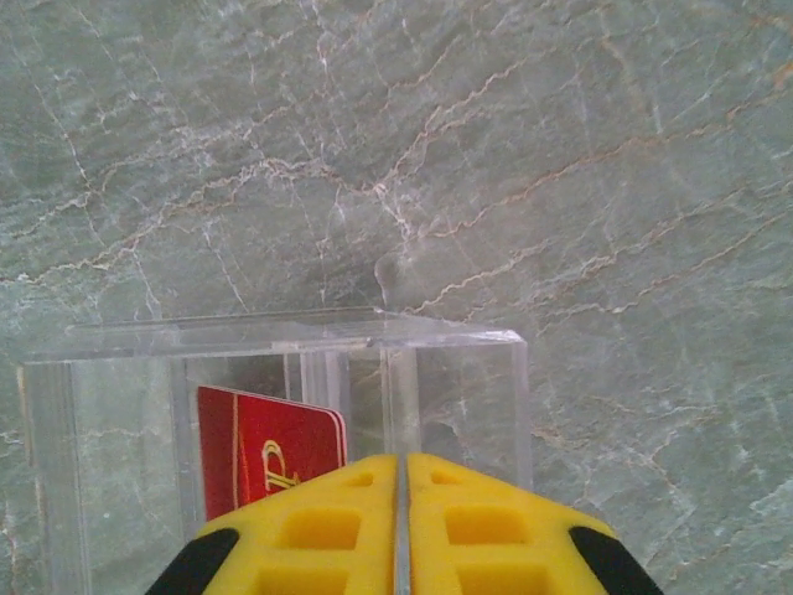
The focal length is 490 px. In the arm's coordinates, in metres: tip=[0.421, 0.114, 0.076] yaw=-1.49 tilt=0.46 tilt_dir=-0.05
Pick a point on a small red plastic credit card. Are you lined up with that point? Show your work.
Small red plastic credit card: at (267, 453)
Spot straight below the gripper: (390, 403)
Offset right in the image ≈ -0.034 m
Offset up in the image ≈ -0.007 m
Image right, in the arm's axes = (cos(yaw), sin(yaw)) = (cos(-1.49), sin(-1.49)) = (0.081, -0.997)
Image up, in the arm's axes = (-sin(yaw), cos(yaw)) = (0.997, 0.081)
Move = offset right × image right + offset up × image up = -0.034 × (0.081, -0.997) + (-0.007) × (0.997, 0.081) = (-0.010, 0.033) m
Target = tip + move = (0.421, 0.114) + (-0.010, 0.033) = (0.411, 0.147) m
Distance to move = √((-0.010)² + 0.033²) = 0.034 m
Lined up (within 0.02 m)? 0.034 ≥ 0.02, so no
